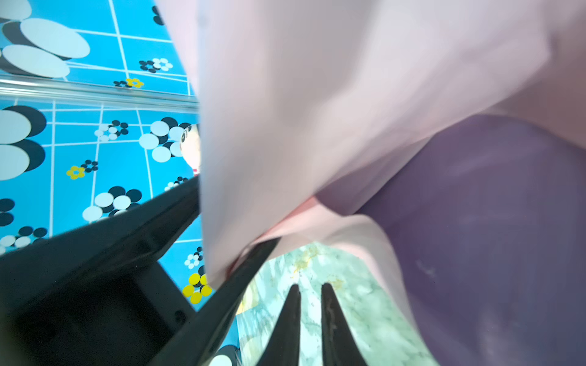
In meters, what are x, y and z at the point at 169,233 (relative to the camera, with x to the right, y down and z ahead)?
(-0.064, 0.024, 0.097)

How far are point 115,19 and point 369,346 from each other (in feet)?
2.02

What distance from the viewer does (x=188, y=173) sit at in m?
0.64

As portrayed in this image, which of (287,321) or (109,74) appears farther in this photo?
(109,74)

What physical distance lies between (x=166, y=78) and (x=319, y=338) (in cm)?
65.6

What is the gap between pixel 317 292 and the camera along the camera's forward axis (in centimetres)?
17.8

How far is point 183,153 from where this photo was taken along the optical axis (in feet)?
1.64

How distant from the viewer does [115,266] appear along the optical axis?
0.08m

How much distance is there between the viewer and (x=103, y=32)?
40.9 centimetres

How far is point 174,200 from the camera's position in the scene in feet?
0.29

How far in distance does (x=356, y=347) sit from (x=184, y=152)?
0.54 meters

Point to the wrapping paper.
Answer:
(317, 95)

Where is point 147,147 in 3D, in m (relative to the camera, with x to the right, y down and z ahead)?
(-0.461, -0.086, 0.599)

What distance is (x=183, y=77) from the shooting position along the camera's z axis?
1.830 ft

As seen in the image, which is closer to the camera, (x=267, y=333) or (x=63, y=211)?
(x=267, y=333)

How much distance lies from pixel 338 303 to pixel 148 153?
2.325 feet

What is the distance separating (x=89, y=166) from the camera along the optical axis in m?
0.53

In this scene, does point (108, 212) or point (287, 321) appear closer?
point (287, 321)
